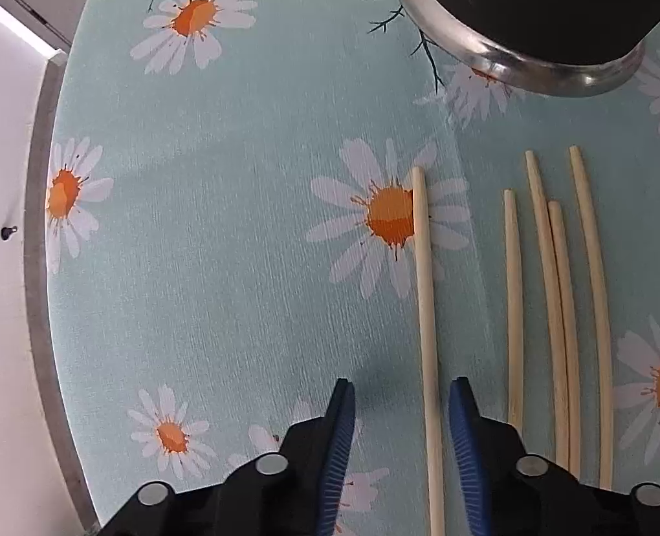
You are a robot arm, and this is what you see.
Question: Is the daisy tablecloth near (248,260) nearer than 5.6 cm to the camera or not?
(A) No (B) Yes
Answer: A

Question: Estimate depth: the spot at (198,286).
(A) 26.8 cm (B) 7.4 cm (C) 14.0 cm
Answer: C

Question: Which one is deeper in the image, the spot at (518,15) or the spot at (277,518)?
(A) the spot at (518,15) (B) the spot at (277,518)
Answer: A

